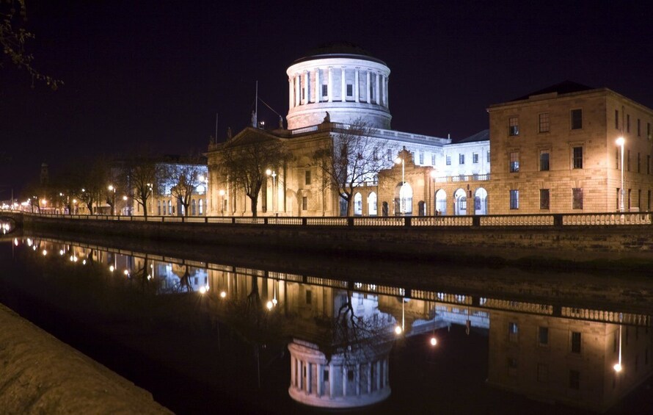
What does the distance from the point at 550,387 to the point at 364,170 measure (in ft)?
171

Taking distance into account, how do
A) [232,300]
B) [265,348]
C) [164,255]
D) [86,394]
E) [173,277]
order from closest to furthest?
1. [86,394]
2. [265,348]
3. [232,300]
4. [173,277]
5. [164,255]

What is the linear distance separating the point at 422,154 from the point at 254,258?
41432 millimetres

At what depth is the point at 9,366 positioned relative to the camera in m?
6.79

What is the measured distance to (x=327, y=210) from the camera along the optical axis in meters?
68.8

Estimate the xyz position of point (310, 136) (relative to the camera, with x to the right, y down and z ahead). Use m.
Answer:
(-1.82, -8.23, 71.19)

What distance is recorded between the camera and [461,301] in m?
22.4

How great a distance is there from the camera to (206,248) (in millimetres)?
51688

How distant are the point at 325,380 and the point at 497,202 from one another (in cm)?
3893

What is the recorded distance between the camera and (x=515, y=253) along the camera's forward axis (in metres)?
31.5

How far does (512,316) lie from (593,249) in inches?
474

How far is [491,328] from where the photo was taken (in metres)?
17.4

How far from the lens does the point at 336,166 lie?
60.8 m

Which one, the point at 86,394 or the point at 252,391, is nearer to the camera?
the point at 86,394

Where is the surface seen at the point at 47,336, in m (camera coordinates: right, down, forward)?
(-3.76, 1.73, 8.30)

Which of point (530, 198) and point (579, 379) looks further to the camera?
point (530, 198)

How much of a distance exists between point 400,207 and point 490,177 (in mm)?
13335

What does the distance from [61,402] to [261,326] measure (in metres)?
12.9

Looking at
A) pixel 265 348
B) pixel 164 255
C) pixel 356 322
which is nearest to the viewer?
pixel 265 348

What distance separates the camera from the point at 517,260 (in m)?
31.3

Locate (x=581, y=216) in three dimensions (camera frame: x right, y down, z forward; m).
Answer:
(12.64, 0.44, 30.52)

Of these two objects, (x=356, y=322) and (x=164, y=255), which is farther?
(x=164, y=255)

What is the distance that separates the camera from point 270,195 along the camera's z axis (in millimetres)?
77500
